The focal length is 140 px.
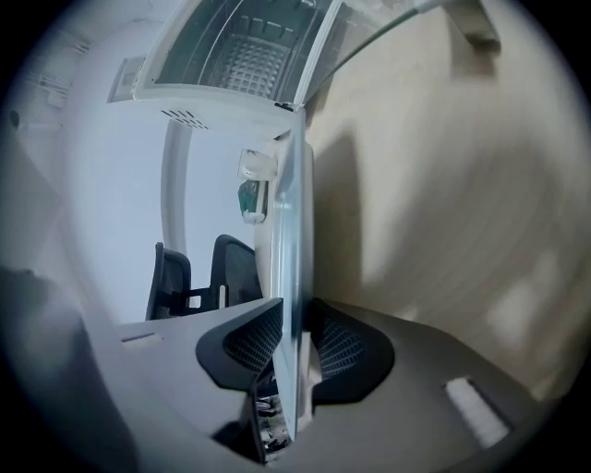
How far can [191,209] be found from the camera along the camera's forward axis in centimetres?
107.3

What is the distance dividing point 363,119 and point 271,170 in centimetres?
26.2

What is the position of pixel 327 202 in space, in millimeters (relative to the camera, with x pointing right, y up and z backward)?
(33, 30, -144)

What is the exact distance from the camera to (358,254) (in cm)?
10.3

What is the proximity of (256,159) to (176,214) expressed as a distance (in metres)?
1.24

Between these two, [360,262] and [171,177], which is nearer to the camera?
[360,262]

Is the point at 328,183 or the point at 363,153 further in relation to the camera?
the point at 328,183

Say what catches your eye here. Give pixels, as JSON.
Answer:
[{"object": "wire rack", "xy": [245, 58]}, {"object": "baking tray", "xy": [289, 221]}]

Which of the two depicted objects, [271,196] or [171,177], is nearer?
[271,196]

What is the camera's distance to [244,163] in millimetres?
290

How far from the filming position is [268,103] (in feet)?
0.49

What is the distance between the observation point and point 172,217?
102.4cm

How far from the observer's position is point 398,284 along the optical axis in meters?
0.07

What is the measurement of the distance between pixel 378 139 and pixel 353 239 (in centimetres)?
8.1

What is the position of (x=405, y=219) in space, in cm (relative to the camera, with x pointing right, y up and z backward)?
(6.5, 0.7, -7.0)

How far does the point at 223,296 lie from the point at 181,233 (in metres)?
1.22

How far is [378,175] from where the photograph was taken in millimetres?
88

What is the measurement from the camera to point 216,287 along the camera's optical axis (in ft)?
1.04
